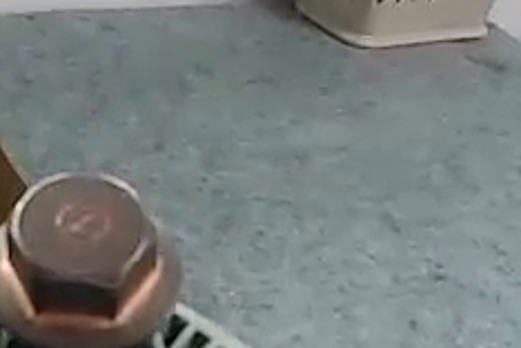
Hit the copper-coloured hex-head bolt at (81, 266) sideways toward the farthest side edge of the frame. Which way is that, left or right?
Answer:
Right.
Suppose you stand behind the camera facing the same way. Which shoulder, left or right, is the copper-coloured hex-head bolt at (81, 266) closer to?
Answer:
Left.
